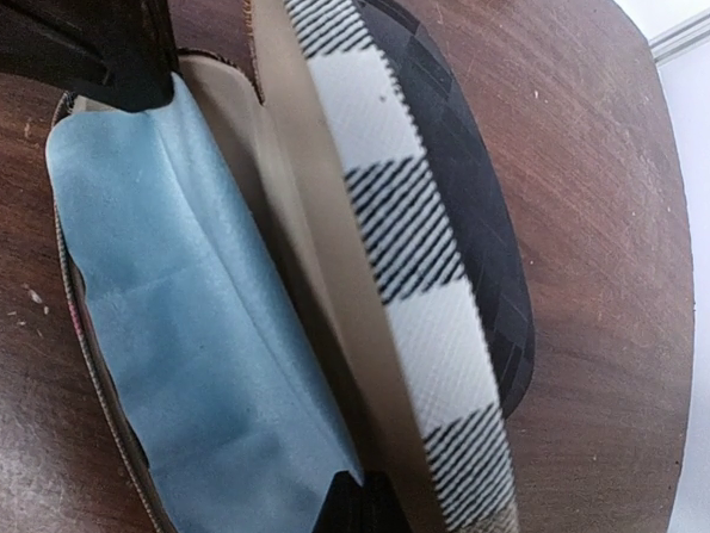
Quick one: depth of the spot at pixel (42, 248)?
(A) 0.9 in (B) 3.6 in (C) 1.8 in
B
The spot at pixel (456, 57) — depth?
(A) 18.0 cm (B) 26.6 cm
A
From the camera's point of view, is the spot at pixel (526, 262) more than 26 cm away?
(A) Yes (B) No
B
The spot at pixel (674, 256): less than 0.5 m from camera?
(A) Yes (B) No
A
